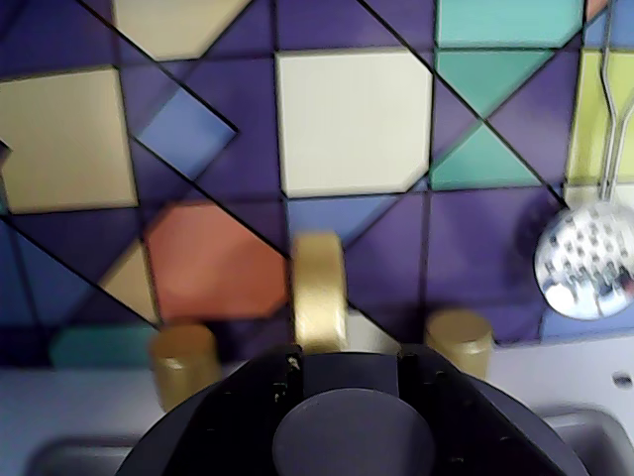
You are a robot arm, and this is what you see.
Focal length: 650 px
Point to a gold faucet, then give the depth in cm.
<320, 288>, 20 cm
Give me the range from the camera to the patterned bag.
I don't see the patterned bag anywhere in the frame.
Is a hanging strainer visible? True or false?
True
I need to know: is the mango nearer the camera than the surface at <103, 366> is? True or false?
There isn't a mango in this view.
